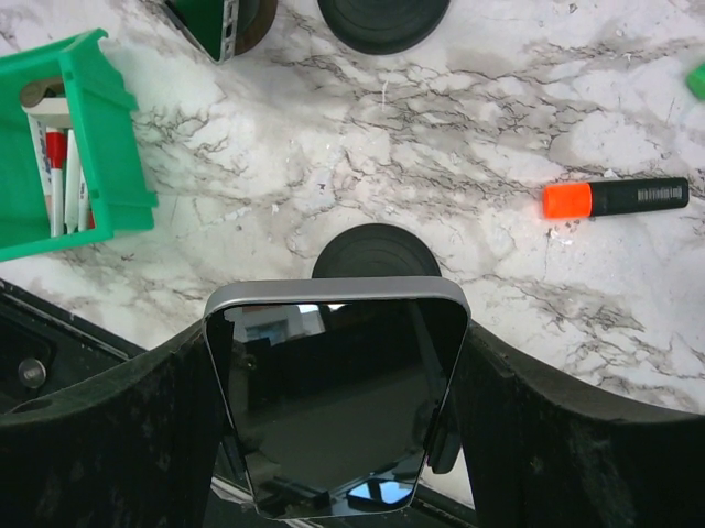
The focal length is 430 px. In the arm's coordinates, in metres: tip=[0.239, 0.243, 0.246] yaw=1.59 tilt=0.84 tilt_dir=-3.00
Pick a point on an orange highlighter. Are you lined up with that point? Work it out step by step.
Orange highlighter: pixel (620, 197)
Where the gripper would land if lowered straight down: (338, 323)
Offset right in the image ≈ 0.181 m
Offset up in the image ≈ 0.064 m
Image right, in the arm's axes = (cos(yaw), sin(yaw)) = (cos(1.59), sin(1.59)) = (-0.019, 1.000)
Image up, in the arm's axes = (-sin(yaw), cos(yaw)) = (-1.000, -0.019)
Move = offset right · image right + offset up · image up = 0.181 · (-0.019, 1.000) + 0.064 · (-1.000, -0.019) = (-0.067, 0.180) m
New position = tip + move = (0.239, 0.243) + (-0.067, 0.180) = (0.172, 0.423) m
Distance to move = √((-0.067)² + 0.180²) = 0.192 m
Lined up (within 0.02 m)? 0.192 ≥ 0.02, so no
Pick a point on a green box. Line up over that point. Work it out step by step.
Green box: pixel (101, 105)
Where the gripper would land if lowered straight down: (338, 323)
Offset right in the image ≈ -0.228 m
Offset up in the image ≈ 0.148 m
Image right, in the arm's axes = (cos(yaw), sin(yaw)) = (cos(1.59), sin(1.59)) = (-0.019, 1.000)
Image up, in the arm's axes = (-sin(yaw), cos(yaw)) = (-1.000, -0.019)
Move = offset right · image right + offset up · image up = -0.228 · (-0.019, 1.000) + 0.148 · (-1.000, -0.019) = (-0.144, -0.231) m
New position = tip + move = (0.239, 0.243) + (-0.144, -0.231) = (0.095, 0.012) m
Distance to move = √((-0.144)² + (-0.231)²) = 0.272 m
Lined up before the move (within 0.02 m)? 0.272 ≥ 0.02, so no
